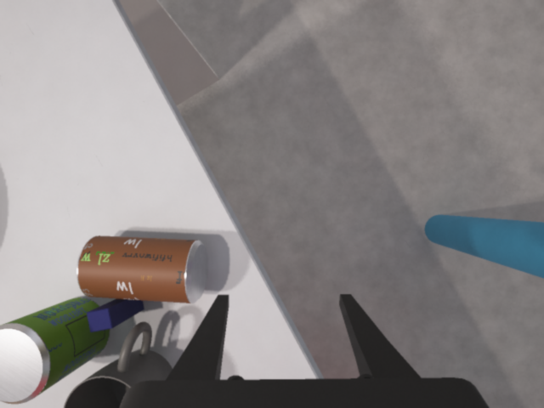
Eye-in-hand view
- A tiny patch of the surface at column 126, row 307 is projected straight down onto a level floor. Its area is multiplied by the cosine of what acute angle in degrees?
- 90 deg.
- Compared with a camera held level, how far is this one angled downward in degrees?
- 83 deg.
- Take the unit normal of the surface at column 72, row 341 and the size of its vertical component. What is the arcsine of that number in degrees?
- 0 deg.
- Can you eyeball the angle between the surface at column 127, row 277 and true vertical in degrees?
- 83 deg.
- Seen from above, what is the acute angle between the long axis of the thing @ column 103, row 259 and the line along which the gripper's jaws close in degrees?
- 2 deg.
